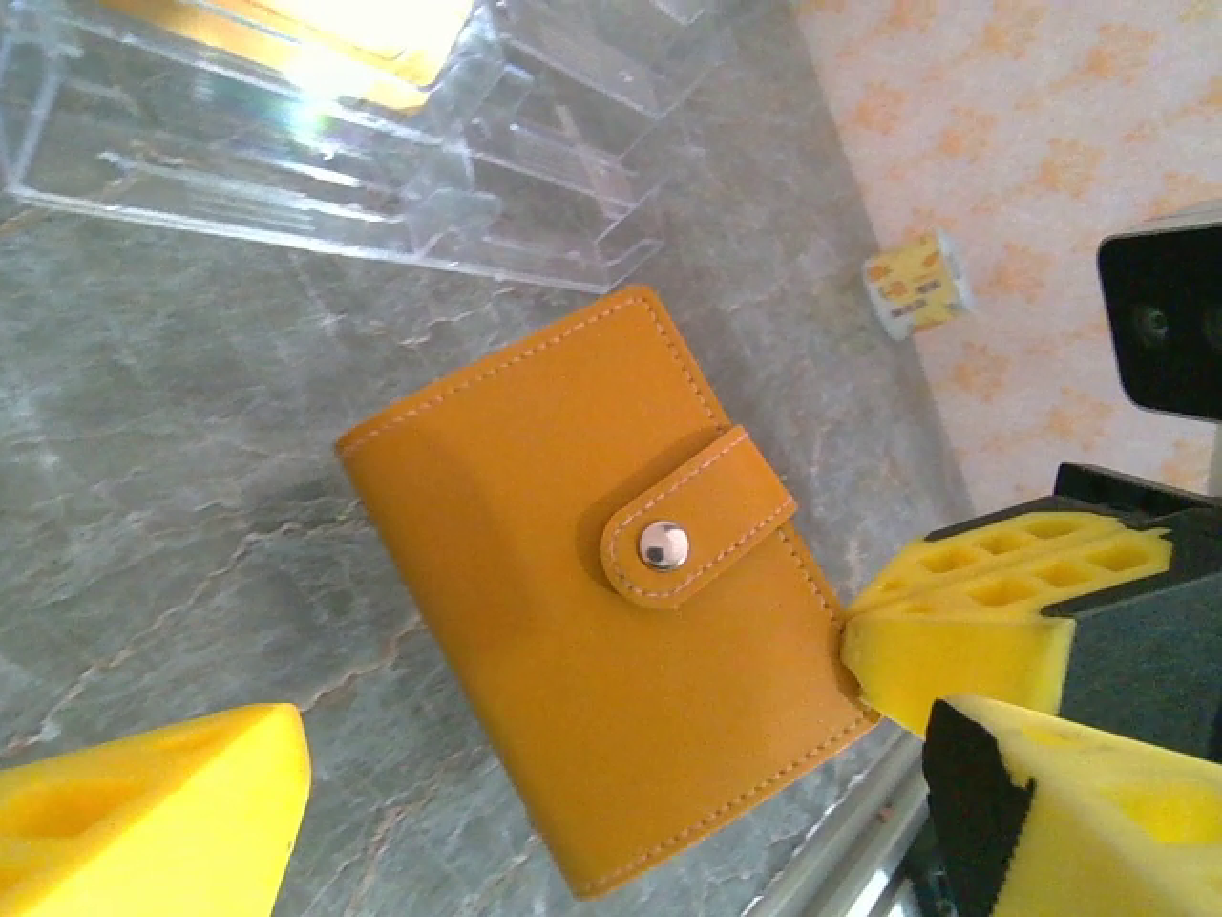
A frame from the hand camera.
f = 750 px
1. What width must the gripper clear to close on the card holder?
7.5 cm
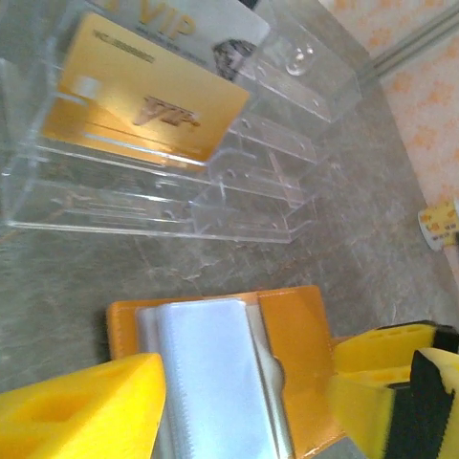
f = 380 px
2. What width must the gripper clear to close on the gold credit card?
5.3 cm
